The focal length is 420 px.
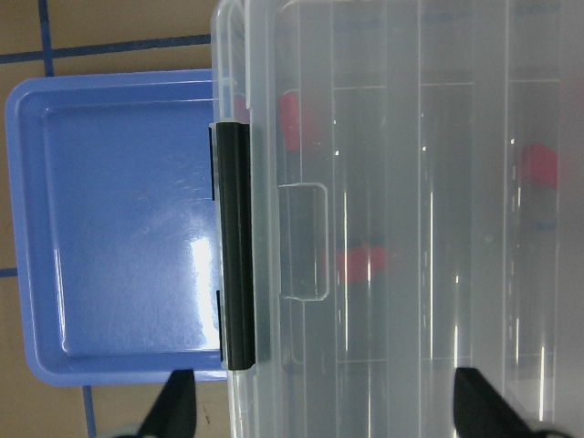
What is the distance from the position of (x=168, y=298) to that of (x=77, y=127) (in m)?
0.216

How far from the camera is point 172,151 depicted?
0.468 m

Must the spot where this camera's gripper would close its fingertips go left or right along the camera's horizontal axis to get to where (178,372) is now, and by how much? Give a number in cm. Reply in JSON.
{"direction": "left", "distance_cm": 5.0}

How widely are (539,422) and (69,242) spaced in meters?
0.485

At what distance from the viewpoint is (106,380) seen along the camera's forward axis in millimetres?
463

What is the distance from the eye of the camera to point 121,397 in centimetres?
48.7

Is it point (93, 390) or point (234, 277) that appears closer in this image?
point (234, 277)

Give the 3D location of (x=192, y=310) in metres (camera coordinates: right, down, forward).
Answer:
(-0.116, 0.104, 0.478)

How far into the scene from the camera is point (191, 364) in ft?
1.539

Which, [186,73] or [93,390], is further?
[93,390]

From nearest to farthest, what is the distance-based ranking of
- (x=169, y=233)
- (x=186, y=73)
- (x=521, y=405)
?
(x=521, y=405), (x=186, y=73), (x=169, y=233)

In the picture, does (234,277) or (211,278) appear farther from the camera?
(211,278)

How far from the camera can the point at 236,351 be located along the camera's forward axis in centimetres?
30.2

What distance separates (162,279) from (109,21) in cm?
29.2

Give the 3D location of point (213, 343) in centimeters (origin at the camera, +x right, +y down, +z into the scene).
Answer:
(-9.4, 14.2, 48.0)

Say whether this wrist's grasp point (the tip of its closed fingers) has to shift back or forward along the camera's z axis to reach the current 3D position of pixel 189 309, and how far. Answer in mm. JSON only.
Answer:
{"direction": "forward", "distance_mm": 318}

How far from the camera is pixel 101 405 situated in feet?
1.601

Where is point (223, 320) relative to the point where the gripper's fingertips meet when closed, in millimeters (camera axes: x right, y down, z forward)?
(-65, 17, 150)

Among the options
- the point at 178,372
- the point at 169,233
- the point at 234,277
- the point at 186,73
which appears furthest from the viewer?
the point at 169,233

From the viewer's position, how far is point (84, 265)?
477 mm

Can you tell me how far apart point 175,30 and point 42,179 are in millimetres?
221

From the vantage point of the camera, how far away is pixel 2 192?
476 mm

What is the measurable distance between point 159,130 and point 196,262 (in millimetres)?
152

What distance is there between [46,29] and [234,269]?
1.239 ft

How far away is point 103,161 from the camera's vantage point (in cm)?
47.0

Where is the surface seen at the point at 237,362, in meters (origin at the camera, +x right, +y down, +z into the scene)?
(-0.042, 0.103, 0.301)

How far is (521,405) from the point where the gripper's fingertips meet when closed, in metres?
0.249
